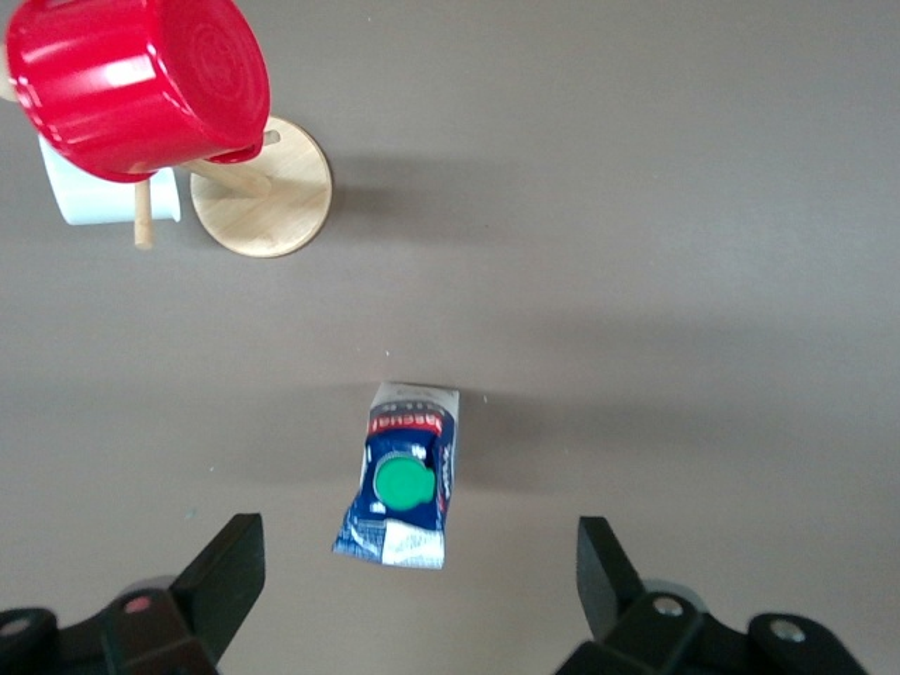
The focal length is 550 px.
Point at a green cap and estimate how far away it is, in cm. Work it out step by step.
Location: (404, 484)
Edges: (374, 483), (435, 483)
Size in the image = 435 - 374 = 61 px
Real size ≈ 3.7 cm
Depth = focal length × real size / size in the image = 550 × 3.7 / 61 = 33.4 cm
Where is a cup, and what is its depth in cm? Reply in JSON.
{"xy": [89, 200], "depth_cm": 34.0}
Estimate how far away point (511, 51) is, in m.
0.483
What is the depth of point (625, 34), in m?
0.483
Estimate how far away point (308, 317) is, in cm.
51.1
